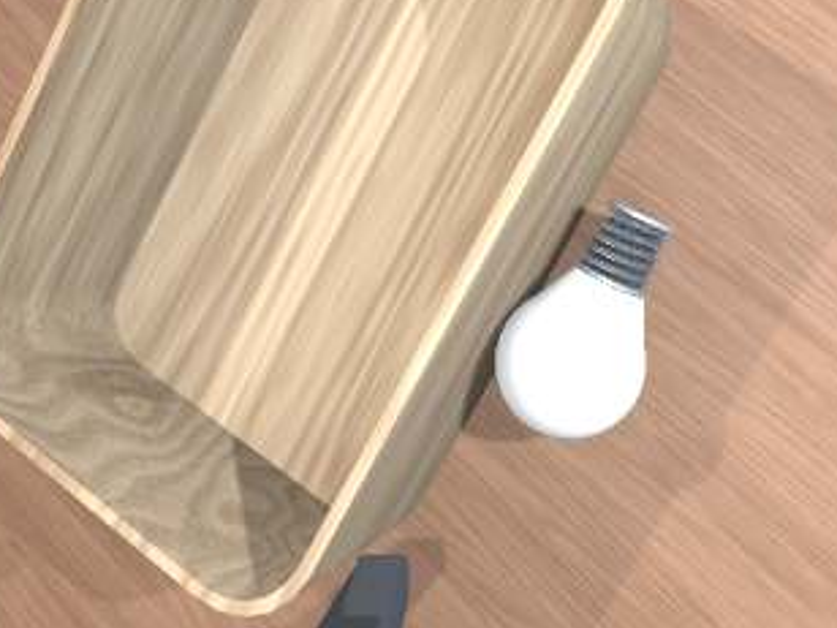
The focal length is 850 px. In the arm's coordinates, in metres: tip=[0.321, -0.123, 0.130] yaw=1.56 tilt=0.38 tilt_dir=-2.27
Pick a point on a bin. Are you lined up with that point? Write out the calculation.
Bin: pixel (294, 164)
Spot straight below the gripper: (711, 418)
Gap right in the picture ≈ -0.169 m
Gap up in the picture ≈ 0.099 m
Picture right, in the arm's axes = (cos(yaw), sin(yaw)) = (cos(1.56), sin(1.56)) = (0.011, 1.000)
Picture up, in the arm's axes = (-sin(yaw), cos(yaw)) = (-1.000, 0.011)
Move = gap right × picture right + gap up × picture up = -0.169 × (0.011, 1.000) + 0.099 × (-1.000, 0.011) = (-0.101, -0.168) m
Target = tip + move = (0.321, -0.123) + (-0.101, -0.168) = (0.220, -0.291) m
Distance to move = √((-0.101)² + (-0.168)²) = 0.196 m
Lined up (within 0.02 m)? 0.196 ≥ 0.02, so no
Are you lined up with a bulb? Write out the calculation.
Bulb: pixel (585, 333)
Spot straight below the gripper: (711, 418)
Gap right in the picture ≈ -0.035 m
Gap up in the picture ≈ 0.035 m
Picture right, in the arm's axes = (cos(yaw), sin(yaw)) = (cos(1.56), sin(1.56)) = (0.011, 1.000)
Picture up, in the arm's axes = (-sin(yaw), cos(yaw)) = (-1.000, 0.011)
Move = gap right × picture right + gap up × picture up = -0.035 × (0.011, 1.000) + 0.035 × (-1.000, 0.011) = (-0.035, -0.035) m
Target = tip + move = (0.321, -0.123) + (-0.035, -0.035) = (0.286, -0.158) m
Distance to move = √((-0.035)² + (-0.035)²) = 0.049 m
Lined up (within 0.02 m)? 0.049 ≥ 0.02, so no
